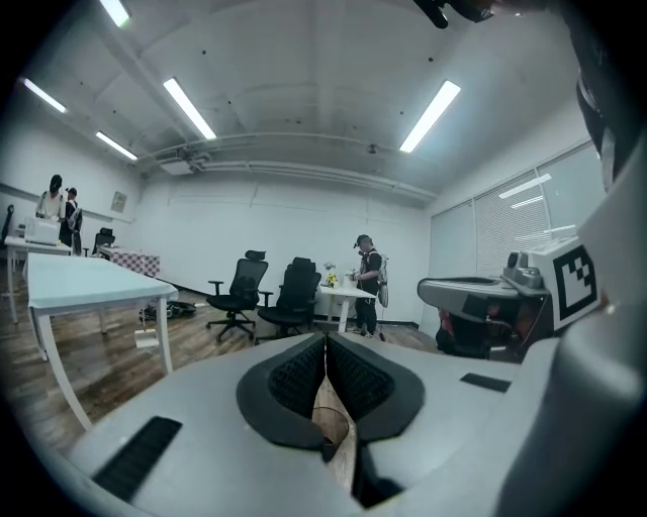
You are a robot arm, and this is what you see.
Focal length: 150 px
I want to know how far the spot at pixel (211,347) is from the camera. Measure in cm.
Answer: The depth is 120.1 centimetres.
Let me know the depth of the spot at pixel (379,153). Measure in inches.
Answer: The camera is 98.6 inches from the spot at pixel (379,153).
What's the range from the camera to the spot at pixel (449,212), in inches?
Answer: Close to 89.4 inches.
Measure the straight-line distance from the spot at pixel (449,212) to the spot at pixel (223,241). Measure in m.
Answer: I get 4.373 metres.
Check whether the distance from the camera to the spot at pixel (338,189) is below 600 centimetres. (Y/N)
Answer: Y.
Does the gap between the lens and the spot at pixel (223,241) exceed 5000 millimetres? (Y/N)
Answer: N.
